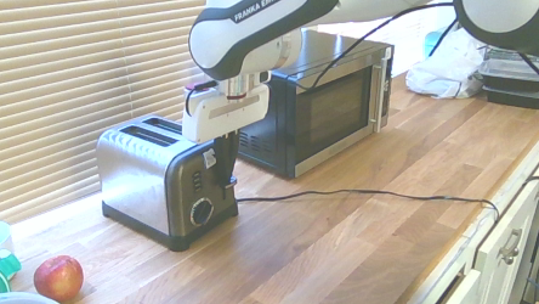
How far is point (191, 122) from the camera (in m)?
0.798
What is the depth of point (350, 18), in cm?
59.1
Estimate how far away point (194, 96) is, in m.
0.790
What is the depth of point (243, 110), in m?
0.884
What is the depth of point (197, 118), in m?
0.791
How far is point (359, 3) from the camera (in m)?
0.565
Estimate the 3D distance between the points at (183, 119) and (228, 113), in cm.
8.4
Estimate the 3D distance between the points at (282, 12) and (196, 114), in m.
0.261
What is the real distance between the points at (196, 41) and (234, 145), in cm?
26.6
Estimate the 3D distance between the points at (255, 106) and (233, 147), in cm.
8.7
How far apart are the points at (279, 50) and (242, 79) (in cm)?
11.5
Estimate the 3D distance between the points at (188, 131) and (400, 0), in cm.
40.2
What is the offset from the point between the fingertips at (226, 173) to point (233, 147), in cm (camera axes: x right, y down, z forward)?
1.6, -4.7, -2.5
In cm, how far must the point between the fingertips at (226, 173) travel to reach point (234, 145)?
6.0
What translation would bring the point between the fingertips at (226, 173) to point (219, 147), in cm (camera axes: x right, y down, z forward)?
-0.9, -4.6, -3.8
